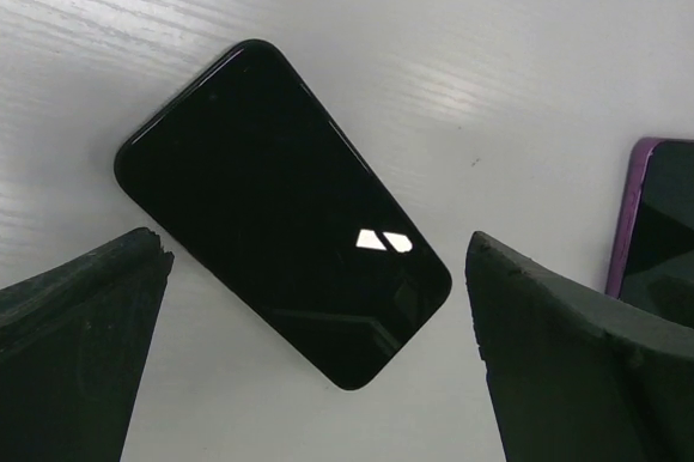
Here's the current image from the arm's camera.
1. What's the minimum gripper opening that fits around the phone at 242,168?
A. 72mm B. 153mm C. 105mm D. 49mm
A
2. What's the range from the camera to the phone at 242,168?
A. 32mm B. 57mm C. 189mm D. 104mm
C
